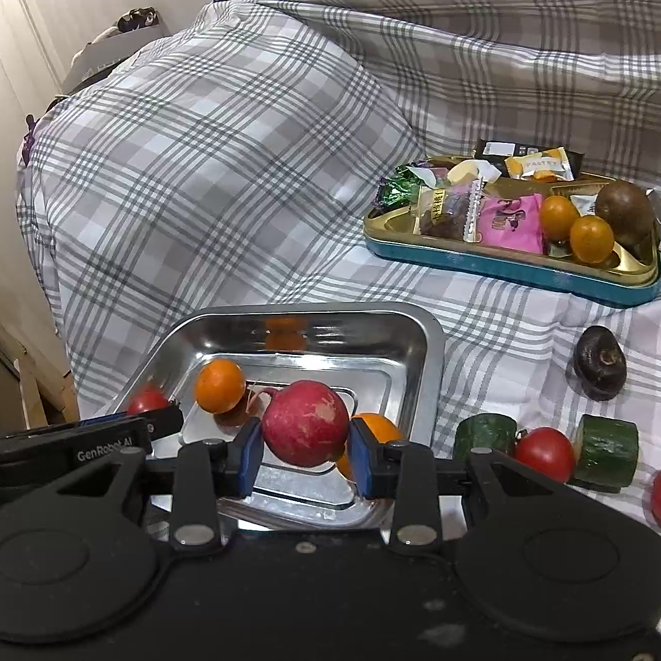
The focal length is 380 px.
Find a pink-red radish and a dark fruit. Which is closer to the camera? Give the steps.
Pink-red radish: pixel (305, 423), depth ≈ 12.4 cm
Dark fruit: pixel (599, 369), depth ≈ 18.1 cm
Compare the depths: 12.4 < 18.1
Closer: pink-red radish
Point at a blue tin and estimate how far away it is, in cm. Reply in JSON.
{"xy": [517, 267], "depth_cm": 27.4}
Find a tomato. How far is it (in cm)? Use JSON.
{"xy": [545, 453], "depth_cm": 16.0}
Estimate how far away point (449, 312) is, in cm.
29.3
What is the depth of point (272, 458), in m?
0.248
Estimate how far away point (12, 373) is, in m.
1.088
